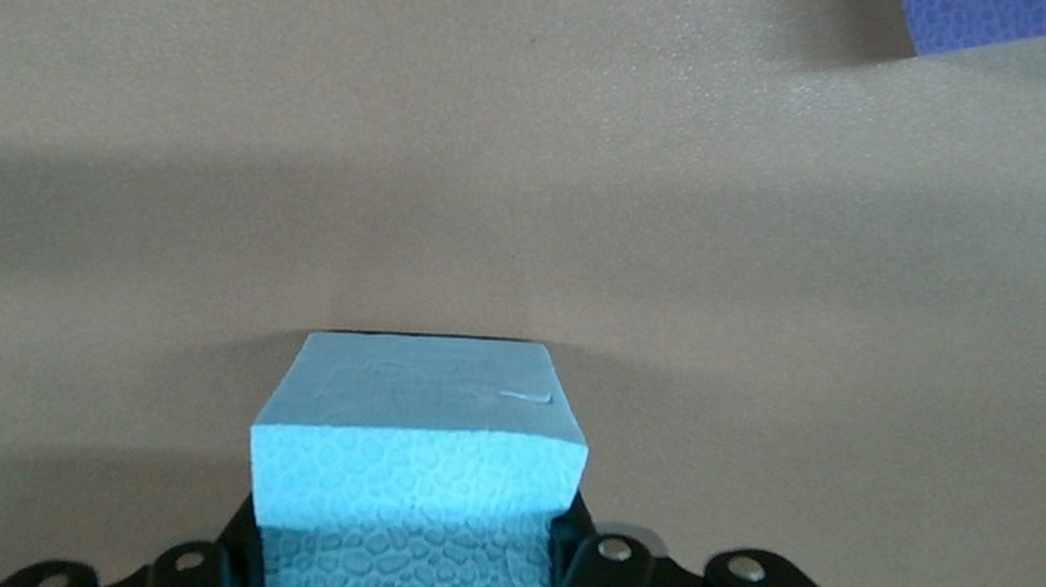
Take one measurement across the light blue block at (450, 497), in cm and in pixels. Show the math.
Actual span ≈ 5.7 cm
Opposite edges: (254, 496), (570, 499)
Span in pixels = √((570 − 254)² + (499 − 496)²) = 316 px
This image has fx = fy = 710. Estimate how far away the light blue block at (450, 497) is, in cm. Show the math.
Depth = focal length × actual span ÷ span in pixels = 710 × 5.7 ÷ 316 = 12.8 cm
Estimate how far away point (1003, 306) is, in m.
0.190
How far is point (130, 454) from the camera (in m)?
0.188
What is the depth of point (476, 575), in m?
0.127
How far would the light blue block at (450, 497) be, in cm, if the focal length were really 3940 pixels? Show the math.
Depth = focal length × actual span ÷ span in pixels = 3940 × 5.7 ÷ 316 = 71.1 cm
